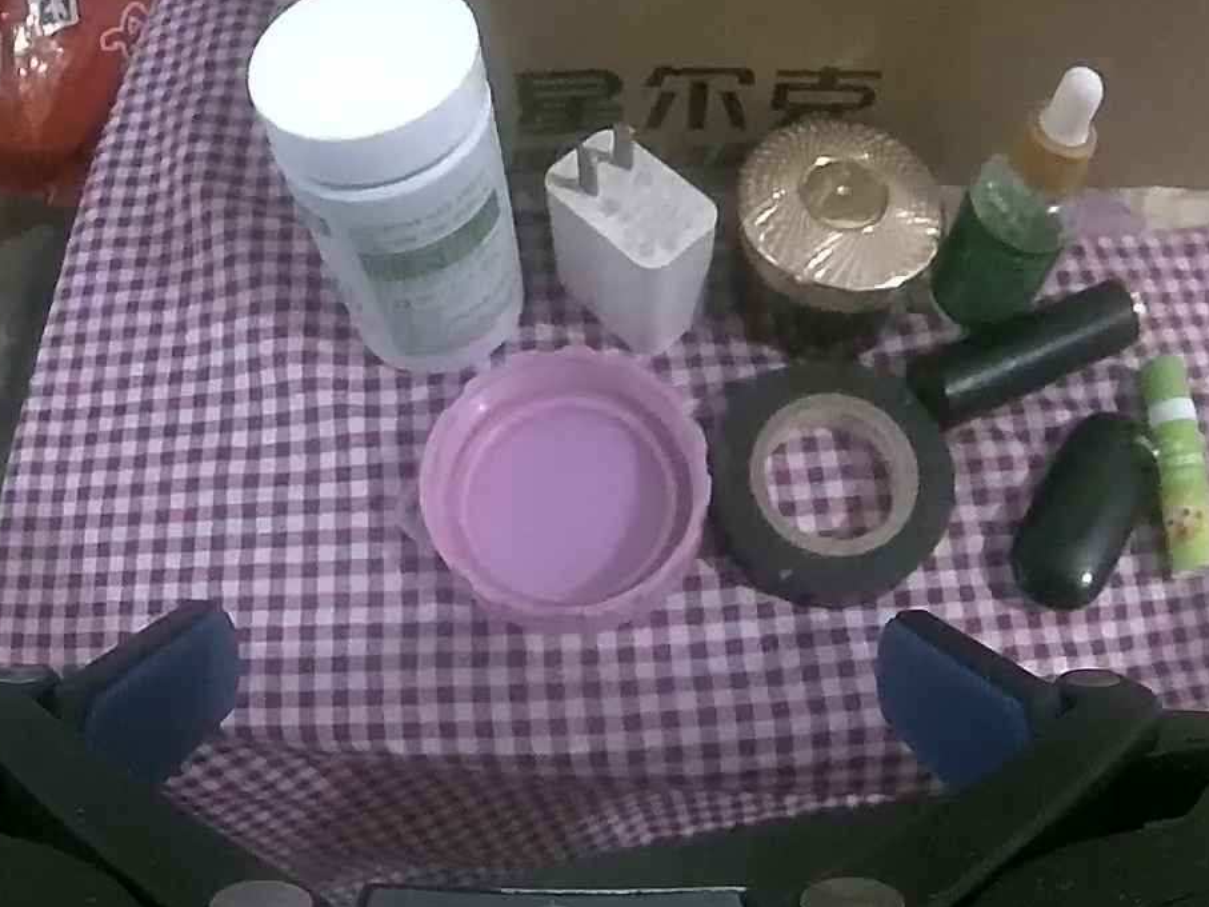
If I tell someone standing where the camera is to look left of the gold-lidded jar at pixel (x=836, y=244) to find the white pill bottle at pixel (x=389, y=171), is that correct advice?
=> yes
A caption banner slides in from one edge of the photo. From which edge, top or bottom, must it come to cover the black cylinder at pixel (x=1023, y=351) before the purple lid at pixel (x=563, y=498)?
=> top
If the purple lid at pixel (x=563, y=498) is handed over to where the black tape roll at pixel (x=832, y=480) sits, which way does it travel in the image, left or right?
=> right
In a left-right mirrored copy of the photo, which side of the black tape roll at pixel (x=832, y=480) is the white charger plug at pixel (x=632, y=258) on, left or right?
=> right
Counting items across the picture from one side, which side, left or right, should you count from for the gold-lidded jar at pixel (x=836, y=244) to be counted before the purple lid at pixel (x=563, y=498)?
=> right
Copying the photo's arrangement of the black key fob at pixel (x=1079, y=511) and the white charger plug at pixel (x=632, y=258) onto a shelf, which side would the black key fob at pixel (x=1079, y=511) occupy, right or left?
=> right
